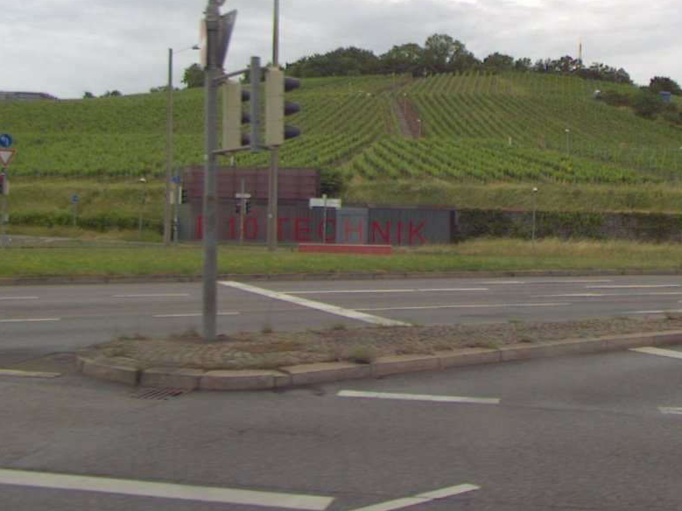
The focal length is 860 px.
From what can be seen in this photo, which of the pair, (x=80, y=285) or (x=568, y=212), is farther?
(x=568, y=212)

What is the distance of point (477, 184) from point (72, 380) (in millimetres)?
61276

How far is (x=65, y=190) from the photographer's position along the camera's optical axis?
227 feet

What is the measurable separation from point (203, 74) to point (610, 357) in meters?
5.94

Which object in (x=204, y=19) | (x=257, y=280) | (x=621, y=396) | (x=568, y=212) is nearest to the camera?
(x=621, y=396)

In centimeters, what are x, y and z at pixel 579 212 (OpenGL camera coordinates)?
(1790, 310, -6325)

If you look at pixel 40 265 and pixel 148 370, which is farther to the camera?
pixel 40 265

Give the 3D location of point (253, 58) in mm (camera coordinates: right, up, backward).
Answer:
(-953, 2109, -9617)

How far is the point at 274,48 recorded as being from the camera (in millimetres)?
38365

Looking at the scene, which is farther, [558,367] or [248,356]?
[558,367]

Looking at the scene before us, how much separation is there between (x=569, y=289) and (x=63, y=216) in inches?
2073

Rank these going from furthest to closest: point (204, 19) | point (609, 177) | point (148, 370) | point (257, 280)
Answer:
point (609, 177) → point (257, 280) → point (204, 19) → point (148, 370)

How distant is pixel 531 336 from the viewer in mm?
11041

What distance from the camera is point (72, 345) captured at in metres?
9.96

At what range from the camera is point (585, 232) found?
62.8m

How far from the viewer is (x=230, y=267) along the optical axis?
22.6 metres

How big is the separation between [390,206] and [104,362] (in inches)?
2041

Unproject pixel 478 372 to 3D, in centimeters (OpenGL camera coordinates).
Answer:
(149, -121, -923)

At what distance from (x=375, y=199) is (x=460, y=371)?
51246mm

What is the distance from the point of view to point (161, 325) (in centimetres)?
1110

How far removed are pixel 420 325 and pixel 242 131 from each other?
135 inches

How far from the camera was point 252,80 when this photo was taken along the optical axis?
9603 mm

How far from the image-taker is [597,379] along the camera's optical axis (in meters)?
8.79
